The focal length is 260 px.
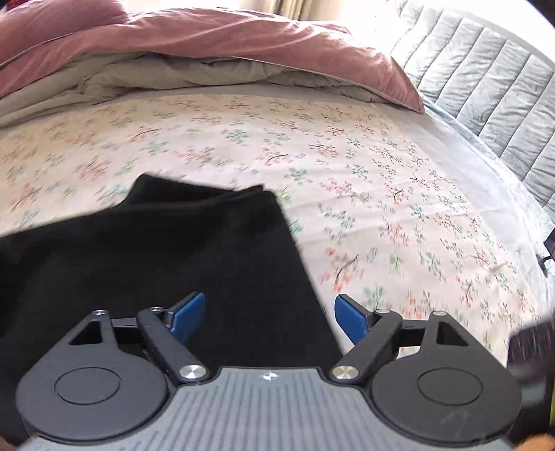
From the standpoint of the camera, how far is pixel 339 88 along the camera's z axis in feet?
2.173

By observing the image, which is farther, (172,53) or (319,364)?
(172,53)

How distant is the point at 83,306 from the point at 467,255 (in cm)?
49.8

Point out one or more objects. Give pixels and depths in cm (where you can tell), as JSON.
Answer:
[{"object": "pink duvet", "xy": [208, 38], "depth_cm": 44.0}, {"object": "grey padded headboard", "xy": [486, 87]}, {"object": "floral bedsheet", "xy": [347, 173], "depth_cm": 38.4}]

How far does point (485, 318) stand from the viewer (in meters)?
0.251

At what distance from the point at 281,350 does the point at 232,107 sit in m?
0.442

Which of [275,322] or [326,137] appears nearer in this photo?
[275,322]

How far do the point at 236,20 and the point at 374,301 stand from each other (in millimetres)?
678

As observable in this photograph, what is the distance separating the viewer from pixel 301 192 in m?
0.325

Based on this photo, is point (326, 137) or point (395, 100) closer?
point (326, 137)

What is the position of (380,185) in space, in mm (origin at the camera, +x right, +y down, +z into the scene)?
(181, -86, 389)

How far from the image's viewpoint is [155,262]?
19.9 centimetres

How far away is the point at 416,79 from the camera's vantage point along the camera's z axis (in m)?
0.962

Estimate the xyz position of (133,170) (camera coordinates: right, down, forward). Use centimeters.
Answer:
(-17.6, -8.7, 29.1)

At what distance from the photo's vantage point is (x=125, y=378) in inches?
2.08

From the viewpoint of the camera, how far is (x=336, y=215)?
0.313 m

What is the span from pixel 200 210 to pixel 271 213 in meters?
0.069

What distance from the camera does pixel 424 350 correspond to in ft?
0.207
